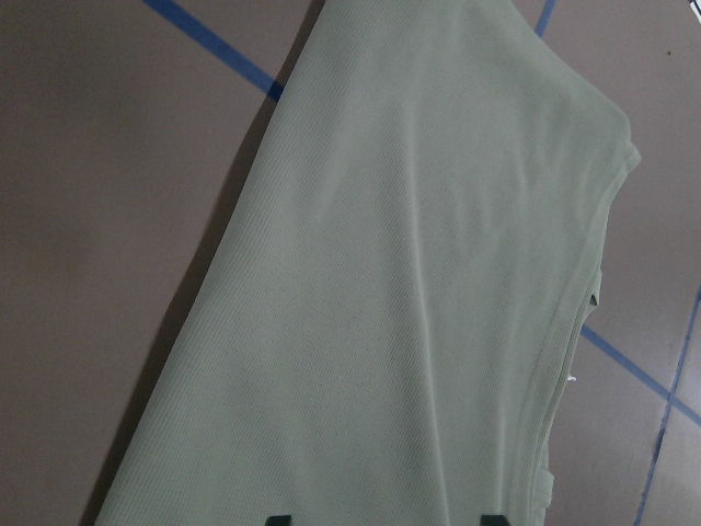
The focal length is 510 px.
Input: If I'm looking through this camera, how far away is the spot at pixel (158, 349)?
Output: 24.7 cm
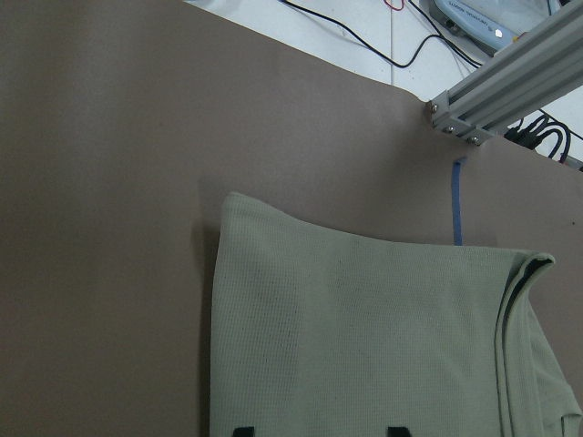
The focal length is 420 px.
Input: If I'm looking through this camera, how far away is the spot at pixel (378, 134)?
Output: 39.0 cm
